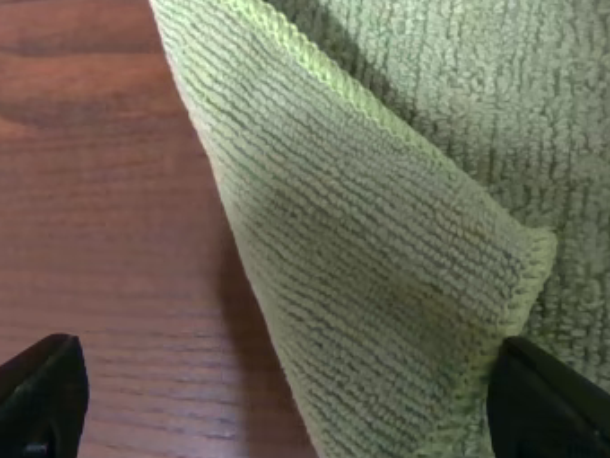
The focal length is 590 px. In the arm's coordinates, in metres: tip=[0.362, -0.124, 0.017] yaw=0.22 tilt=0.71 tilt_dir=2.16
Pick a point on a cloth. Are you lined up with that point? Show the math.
Cloth: pixel (506, 35)
Spot straight below the gripper: (303, 356)
Gap right in the picture ≈ 0.041 m
Gap up in the picture ≈ 0.064 m
Picture right, in the arm's axes = (cos(yaw), sin(yaw)) = (cos(0.22), sin(0.22)) = (0.976, 0.218)
Picture up, in the arm's axes = (-sin(yaw), cos(yaw)) = (-0.218, 0.976)
Move = gap right × picture right + gap up × picture up = 0.041 × (0.976, 0.218) + 0.064 × (-0.218, 0.976) = (0.026, 0.071) m
Goal = tip + move = (0.362, -0.124) + (0.026, 0.071) = (0.388, -0.053) m
Distance to move = √(0.026² + 0.071²) = 0.076 m
Lined up (within 0.02 m)? 0.076 ≥ 0.02, so no
